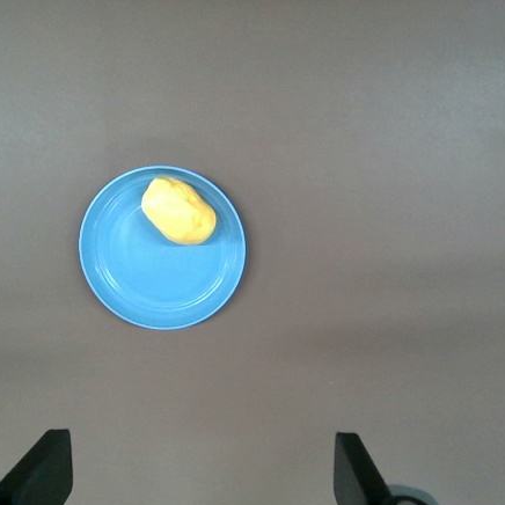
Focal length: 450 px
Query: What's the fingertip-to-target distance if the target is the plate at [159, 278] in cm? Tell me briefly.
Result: Close to 41.3 centimetres.
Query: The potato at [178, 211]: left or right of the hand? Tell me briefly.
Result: Left!
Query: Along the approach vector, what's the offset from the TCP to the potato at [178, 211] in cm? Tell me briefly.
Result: Approx. 34.9 centimetres.
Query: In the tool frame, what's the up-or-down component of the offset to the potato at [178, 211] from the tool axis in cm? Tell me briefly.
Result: Moving 9.6 centimetres up aligns it.
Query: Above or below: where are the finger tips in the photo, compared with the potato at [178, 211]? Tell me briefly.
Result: The finger tips appear below the potato at [178, 211] in the photo.
